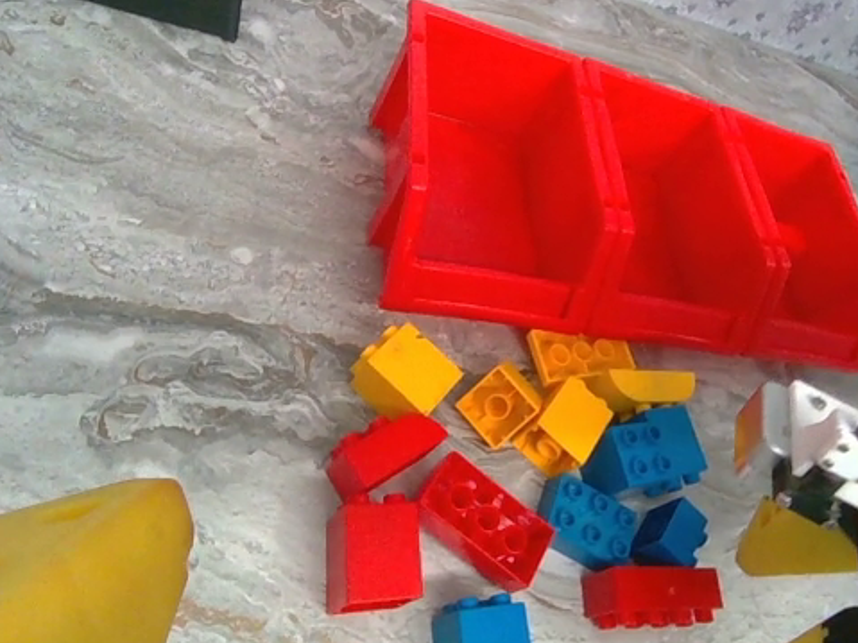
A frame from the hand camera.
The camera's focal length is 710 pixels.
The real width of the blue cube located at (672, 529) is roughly 1.4 inches.
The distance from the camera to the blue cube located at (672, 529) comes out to 14.2 inches.
